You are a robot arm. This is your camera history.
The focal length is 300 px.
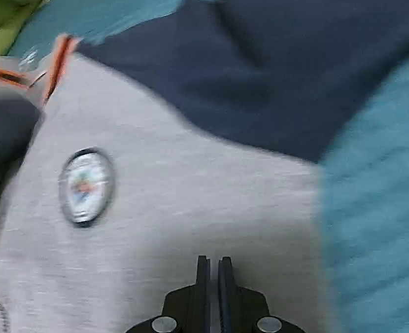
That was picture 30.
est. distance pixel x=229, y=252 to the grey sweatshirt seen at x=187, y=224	3 centimetres
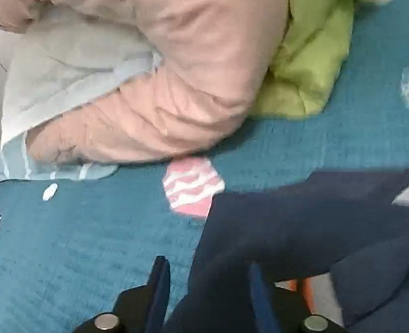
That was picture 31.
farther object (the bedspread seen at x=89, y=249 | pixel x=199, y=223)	the bedspread seen at x=89, y=249
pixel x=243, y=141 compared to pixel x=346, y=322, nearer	pixel x=346, y=322
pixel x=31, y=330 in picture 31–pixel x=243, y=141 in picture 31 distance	39 centimetres
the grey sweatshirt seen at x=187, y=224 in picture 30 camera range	15 centimetres
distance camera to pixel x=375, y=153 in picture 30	13 centimetres
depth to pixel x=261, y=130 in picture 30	16 centimetres
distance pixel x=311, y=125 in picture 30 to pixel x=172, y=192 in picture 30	8 centimetres
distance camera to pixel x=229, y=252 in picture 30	13 centimetres
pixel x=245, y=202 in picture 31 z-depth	28 centimetres
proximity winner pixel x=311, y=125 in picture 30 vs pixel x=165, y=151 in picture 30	pixel x=311, y=125 in picture 30
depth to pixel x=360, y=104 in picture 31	30 centimetres
